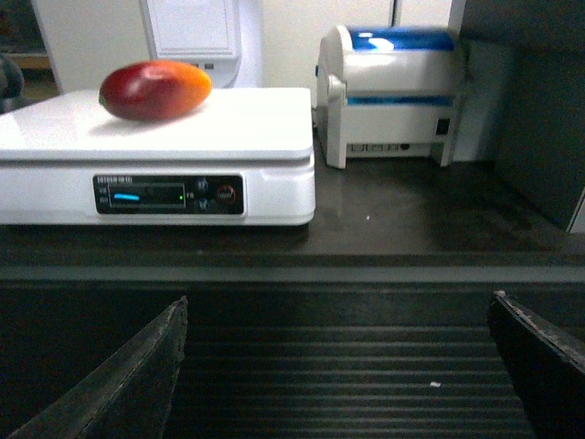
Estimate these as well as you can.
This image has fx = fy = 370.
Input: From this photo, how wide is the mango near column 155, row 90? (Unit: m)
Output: 0.060 m
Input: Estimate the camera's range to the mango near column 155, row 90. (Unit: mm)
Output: 355 mm
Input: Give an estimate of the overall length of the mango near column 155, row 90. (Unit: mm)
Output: 115 mm
